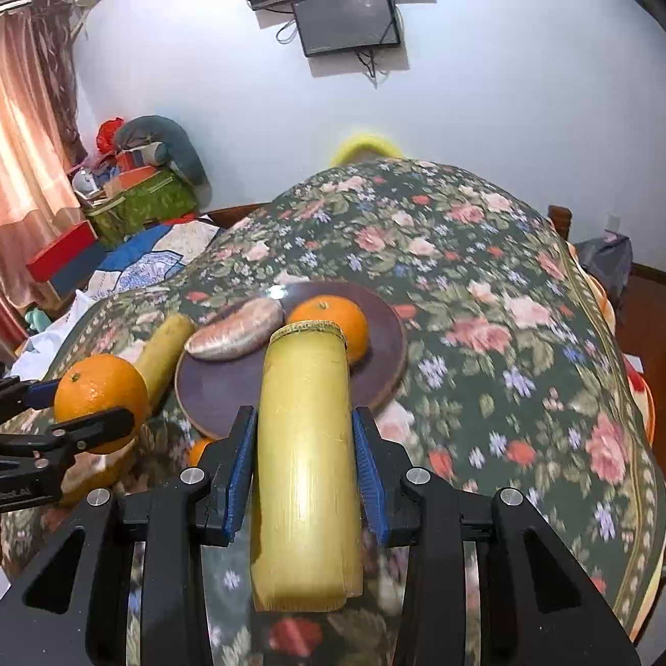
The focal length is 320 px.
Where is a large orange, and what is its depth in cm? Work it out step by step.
Pixel: (340, 311)
Edges: (303, 301), (368, 344)
Span in pixels = sqrt((368 - 303)**2 + (344 - 301)**2) = 78 px
True span ~ 5.9 cm
Distance from the camera = focal length * true span / span in pixels = 320 * 5.9 / 78 = 24.2 cm
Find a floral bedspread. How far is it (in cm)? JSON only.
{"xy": [514, 392], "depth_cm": 20.1}
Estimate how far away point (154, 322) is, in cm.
34.0
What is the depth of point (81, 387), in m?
0.153
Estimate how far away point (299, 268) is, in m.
0.387
